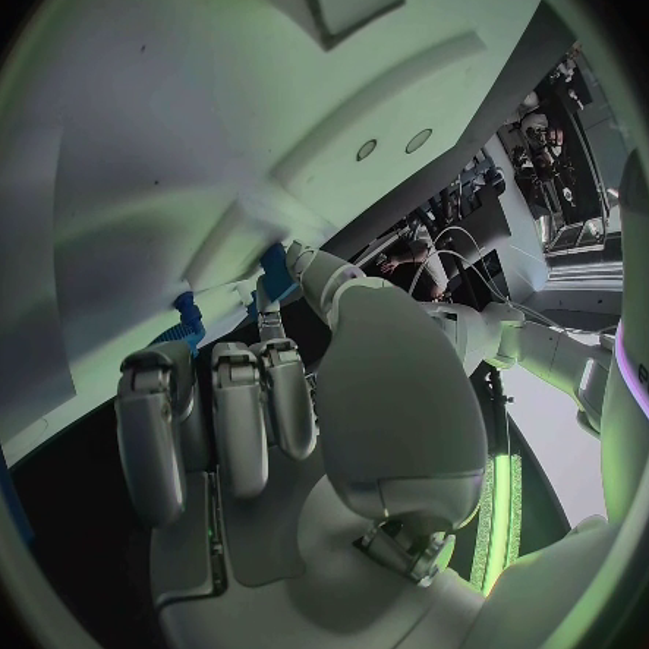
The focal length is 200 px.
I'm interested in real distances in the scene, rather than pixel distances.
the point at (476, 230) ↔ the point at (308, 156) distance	148.6 centimetres.
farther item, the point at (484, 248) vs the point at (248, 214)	The point at (484, 248).
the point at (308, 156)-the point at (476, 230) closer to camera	The point at (308, 156).
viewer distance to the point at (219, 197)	6.4 centimetres.
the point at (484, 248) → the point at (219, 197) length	152.2 centimetres.
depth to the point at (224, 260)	9.5 centimetres.
